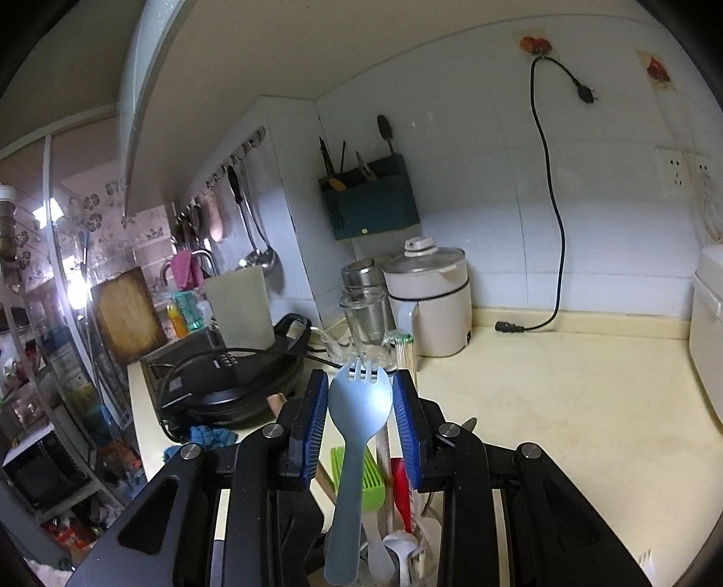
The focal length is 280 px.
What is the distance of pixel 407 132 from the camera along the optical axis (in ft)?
1.71

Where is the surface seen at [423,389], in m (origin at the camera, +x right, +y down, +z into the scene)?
(0.112, 0.139, 0.448)

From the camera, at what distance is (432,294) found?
0.47 meters

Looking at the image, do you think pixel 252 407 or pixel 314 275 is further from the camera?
pixel 314 275

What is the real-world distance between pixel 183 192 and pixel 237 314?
1.01 m

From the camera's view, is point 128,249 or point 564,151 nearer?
point 564,151

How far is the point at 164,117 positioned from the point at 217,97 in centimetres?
13.5

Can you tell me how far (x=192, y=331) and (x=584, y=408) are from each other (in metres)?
1.50

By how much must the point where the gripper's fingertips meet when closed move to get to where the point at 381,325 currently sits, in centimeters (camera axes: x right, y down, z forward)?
(5.0, 0.0, 45.7)

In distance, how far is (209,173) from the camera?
81.2 centimetres

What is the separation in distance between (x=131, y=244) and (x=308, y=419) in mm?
1489

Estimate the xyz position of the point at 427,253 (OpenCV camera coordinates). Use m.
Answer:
(0.130, -0.100, 0.498)

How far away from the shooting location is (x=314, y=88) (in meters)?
0.55

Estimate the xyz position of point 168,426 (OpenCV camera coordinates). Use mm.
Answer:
(-340, 215, 383)

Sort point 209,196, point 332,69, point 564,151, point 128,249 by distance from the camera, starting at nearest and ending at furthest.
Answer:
point 564,151, point 332,69, point 209,196, point 128,249

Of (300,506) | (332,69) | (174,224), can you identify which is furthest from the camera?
(174,224)

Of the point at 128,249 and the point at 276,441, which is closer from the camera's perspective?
the point at 276,441

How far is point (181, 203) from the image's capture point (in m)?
1.13

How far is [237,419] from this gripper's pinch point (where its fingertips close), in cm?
38.2

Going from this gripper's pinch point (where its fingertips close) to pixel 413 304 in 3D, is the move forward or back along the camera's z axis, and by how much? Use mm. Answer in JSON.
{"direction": "forward", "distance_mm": 348}

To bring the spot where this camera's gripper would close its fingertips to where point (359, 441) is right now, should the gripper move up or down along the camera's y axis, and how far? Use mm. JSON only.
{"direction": "down", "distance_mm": 20}

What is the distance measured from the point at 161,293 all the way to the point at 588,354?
1.62 m

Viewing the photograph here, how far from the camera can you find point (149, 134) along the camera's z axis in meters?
0.45

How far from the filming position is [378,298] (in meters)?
0.56

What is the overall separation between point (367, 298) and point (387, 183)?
245mm

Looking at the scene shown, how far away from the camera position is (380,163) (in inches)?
21.95

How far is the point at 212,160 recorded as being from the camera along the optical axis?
2.521 ft
